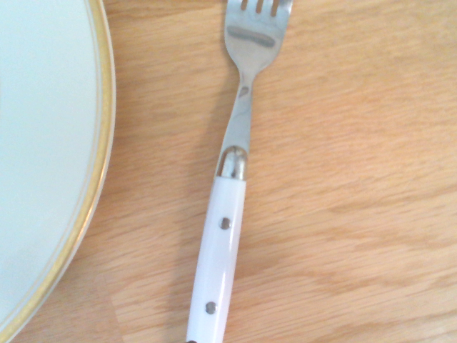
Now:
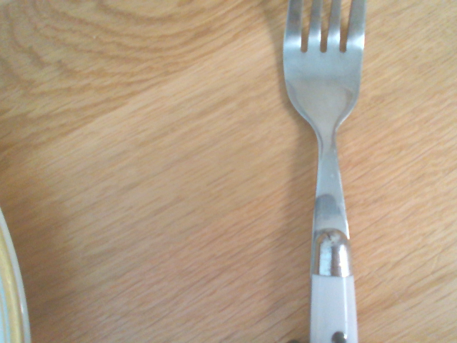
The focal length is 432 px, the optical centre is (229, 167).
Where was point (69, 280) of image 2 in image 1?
[134, 127]
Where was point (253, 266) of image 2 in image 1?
[273, 155]
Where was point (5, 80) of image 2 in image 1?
out of view
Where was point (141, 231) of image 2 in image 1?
[197, 106]
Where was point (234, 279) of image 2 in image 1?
[257, 160]
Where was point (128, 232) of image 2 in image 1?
[187, 104]
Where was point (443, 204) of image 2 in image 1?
[423, 146]
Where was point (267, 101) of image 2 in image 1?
[317, 34]
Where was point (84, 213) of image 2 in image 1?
[158, 80]
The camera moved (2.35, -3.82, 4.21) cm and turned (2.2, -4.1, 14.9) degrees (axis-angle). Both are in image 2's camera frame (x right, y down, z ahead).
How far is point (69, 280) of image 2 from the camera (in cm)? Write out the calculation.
In image 1: (134, 127)
Lens distortion: small
With the camera's turn undone = (134, 127) rotated by (-2.2, 4.1, -14.9) degrees = (161, 165)
Parallax in y = 165 − 280 = -115 px
Pixels from centre = 165 − 167 = -2 px
Depth = (focal length × move down − pixels from centre × move ahead) / parallax = (432 × (-3.82) − (-2) × 4.21) / (-115) = (-1650.24 − (-8.42)) / (-115) = -1641.82 / (-115) = 14.3 cm
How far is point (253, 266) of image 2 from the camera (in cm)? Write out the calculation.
In image 1: (273, 155)
Lens distortion: small
With the camera's turn undone = (273, 155) rotated by (-2.2, 4.1, -14.9) degrees = (302, 156)
Parallax in y = 156 − 266 = -110 px
Pixels from centre = 156 − 167 = -11 px
Depth = (focal length × move down − pixels from centre × move ahead) / parallax = (432 × (-3.82) − (-11) × 4.21) / (-110) = (-1650.24 − (-46.31)) / (-110) = -1603.93 / (-110) = 14.6 cm
